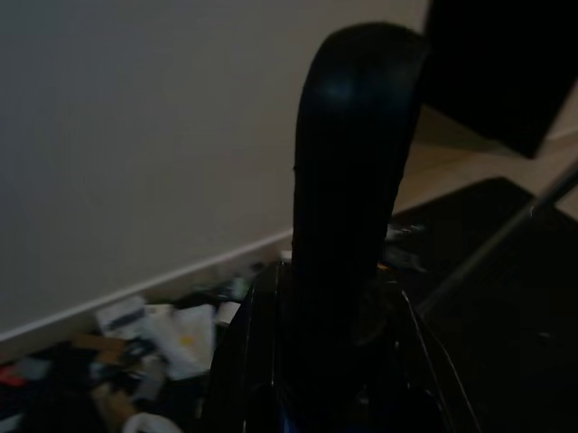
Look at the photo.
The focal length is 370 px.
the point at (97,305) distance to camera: 829 mm
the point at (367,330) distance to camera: 73 mm
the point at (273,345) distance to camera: 69 mm
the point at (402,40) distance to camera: 61 mm
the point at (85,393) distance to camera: 725 mm
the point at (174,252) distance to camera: 845 mm
